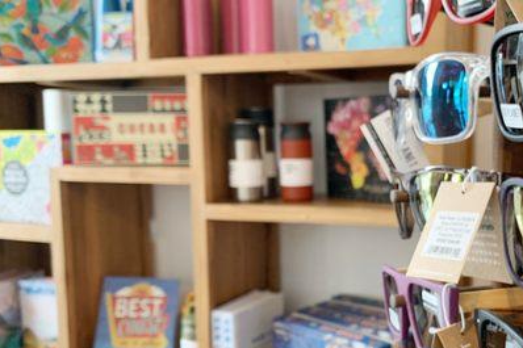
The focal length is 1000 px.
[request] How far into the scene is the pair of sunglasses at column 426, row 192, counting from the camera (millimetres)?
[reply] 739 mm, roughly.
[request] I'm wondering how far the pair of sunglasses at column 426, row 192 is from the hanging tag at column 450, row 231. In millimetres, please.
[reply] About 62 mm, straight-line.
